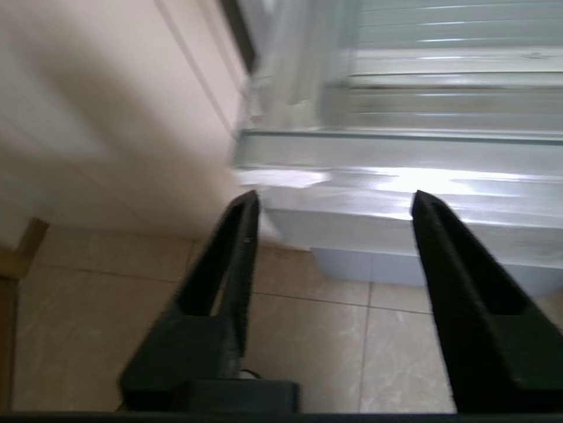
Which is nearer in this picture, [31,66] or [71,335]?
[31,66]

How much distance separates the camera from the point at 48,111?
71.6 centimetres

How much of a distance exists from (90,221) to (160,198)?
46.7 cm

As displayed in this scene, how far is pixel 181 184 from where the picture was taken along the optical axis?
0.907 meters

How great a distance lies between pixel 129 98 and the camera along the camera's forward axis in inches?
24.67

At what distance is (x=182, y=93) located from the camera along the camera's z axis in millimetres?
593

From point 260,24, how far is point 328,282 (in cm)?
87.0

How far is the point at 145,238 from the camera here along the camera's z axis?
1.365 m

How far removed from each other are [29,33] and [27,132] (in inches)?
13.67

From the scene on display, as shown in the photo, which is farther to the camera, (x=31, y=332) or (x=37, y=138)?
(x=31, y=332)

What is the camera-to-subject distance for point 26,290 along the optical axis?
1.370 meters

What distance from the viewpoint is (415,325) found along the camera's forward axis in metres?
1.066

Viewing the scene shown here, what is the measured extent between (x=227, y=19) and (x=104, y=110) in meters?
0.333

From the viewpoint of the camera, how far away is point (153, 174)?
0.886m

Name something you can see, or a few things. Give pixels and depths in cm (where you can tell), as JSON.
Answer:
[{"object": "pulled-out fridge drawer", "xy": [456, 193]}, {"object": "floor tiles", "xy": [304, 328], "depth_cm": 113.1}]

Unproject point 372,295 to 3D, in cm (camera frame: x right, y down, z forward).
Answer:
(27.3, 24.6, 112.3)

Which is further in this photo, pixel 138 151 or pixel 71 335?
pixel 71 335

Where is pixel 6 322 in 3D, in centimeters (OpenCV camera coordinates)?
(-88.8, 35.9, 130.1)
